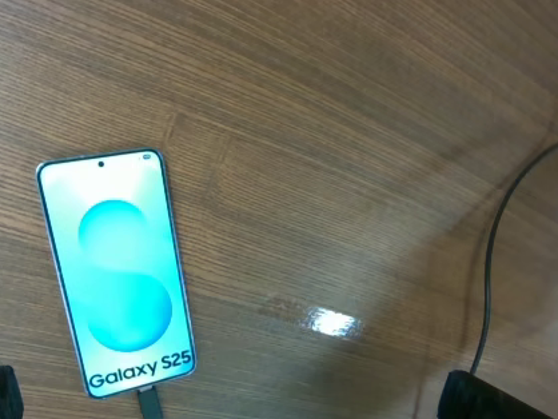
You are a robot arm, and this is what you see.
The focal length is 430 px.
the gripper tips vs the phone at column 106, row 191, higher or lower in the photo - lower
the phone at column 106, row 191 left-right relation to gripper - left
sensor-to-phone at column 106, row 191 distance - 24.7 centimeters
